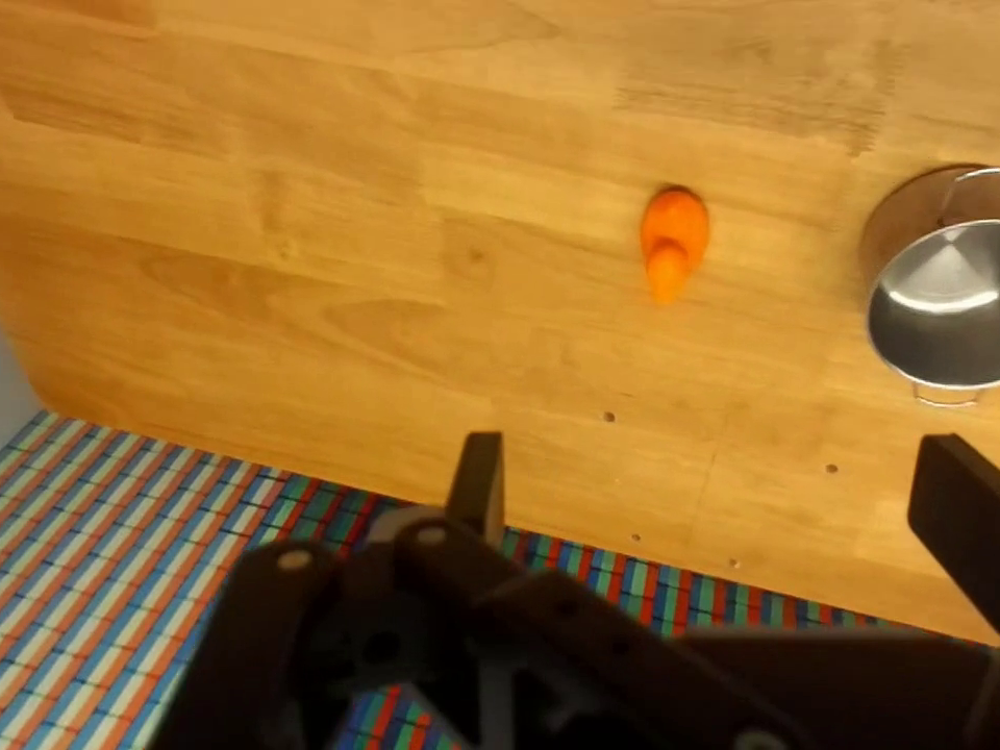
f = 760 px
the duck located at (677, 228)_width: 3.8 cm
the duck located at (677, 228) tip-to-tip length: 6.3 cm
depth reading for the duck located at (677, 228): 42.0 cm
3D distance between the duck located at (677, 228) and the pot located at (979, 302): 17.3 cm
